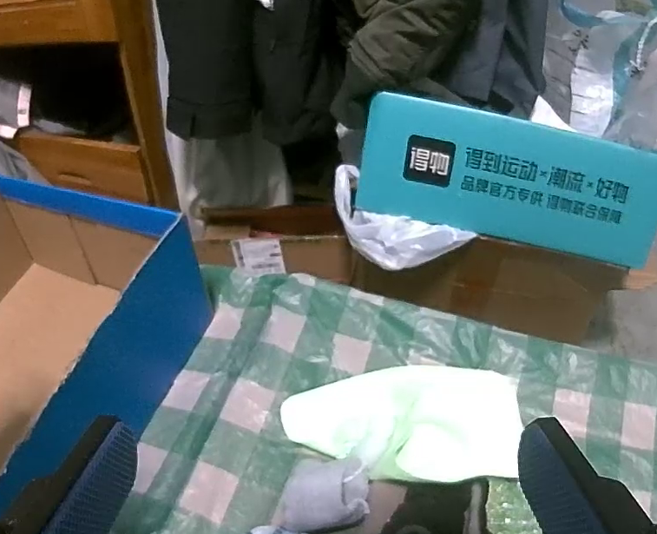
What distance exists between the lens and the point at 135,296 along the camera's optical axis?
31.8 cm

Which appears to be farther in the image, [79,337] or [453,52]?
[453,52]

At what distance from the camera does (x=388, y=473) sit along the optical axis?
0.978ft

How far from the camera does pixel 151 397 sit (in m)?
0.361

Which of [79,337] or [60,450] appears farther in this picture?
[79,337]

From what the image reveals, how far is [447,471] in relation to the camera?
0.896ft

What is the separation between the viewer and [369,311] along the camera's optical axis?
0.424 metres

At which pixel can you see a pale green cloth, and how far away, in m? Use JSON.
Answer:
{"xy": [413, 420], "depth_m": 0.328}

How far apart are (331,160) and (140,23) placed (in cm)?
43.1

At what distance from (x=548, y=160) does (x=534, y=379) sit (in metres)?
0.258

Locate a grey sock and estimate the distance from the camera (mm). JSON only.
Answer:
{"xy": [326, 494], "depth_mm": 279}

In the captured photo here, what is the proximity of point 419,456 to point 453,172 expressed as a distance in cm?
35.1

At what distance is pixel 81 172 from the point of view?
3.250 ft

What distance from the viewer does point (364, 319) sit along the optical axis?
420 mm

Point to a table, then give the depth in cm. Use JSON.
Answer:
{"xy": [656, 442], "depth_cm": 34.2}

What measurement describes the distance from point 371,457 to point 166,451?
0.142 metres

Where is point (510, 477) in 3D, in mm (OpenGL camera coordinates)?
(98, -113, -261)

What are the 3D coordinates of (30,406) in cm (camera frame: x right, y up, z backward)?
(-23.9, -11.1, -37.3)

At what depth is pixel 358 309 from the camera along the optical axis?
0.426 meters
